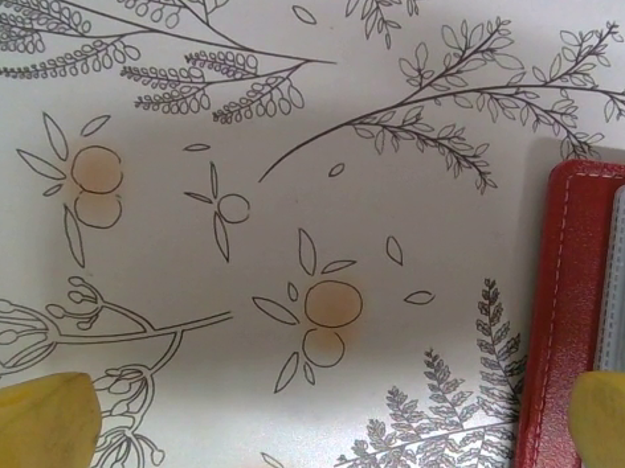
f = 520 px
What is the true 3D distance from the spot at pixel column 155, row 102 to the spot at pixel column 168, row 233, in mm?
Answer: 28 millimeters.
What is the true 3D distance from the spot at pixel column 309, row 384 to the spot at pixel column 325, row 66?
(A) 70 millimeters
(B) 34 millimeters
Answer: A
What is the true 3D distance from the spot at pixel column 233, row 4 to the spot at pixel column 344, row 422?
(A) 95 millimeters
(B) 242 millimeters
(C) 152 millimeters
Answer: A
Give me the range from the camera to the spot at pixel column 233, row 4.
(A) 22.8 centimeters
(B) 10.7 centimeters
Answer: B
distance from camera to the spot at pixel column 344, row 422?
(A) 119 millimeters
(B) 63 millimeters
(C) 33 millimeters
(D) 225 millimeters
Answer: A
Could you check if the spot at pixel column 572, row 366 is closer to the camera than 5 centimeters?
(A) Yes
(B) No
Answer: B
